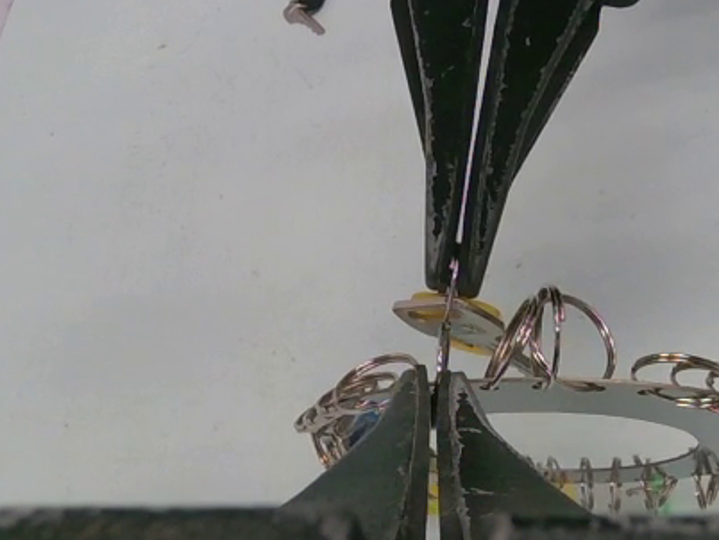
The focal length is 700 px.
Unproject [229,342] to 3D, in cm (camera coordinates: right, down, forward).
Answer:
(-8.7, 5.0, 48.9)

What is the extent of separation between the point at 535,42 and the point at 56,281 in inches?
21.50

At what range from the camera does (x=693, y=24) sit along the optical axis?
16.70 inches

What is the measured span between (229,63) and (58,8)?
28.0cm

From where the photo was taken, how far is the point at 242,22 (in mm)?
630

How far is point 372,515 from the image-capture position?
7.4 cm

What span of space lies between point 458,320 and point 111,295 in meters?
0.45

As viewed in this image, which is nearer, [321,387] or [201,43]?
[321,387]

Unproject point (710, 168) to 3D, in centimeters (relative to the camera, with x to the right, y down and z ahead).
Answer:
(20.1, -5.8, 38.0)

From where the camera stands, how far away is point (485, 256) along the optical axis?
15.4cm

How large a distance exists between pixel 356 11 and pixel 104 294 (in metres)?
0.30

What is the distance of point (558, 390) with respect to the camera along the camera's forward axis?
16.4 cm

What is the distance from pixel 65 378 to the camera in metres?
0.55

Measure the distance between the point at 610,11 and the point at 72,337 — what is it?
1.507 ft

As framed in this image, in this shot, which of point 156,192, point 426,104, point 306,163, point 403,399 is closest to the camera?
point 403,399

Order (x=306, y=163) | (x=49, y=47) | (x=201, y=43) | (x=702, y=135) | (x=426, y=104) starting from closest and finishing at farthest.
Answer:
(x=426, y=104), (x=702, y=135), (x=306, y=163), (x=201, y=43), (x=49, y=47)

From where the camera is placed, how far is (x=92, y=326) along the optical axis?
557 mm

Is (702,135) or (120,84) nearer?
(702,135)

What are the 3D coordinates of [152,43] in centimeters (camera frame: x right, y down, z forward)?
(-18.8, -20.8, 67.7)

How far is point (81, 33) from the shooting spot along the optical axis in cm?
73.8

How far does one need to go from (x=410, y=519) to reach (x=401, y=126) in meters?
0.44

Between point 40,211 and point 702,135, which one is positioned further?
point 40,211

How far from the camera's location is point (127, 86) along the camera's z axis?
2.184 feet
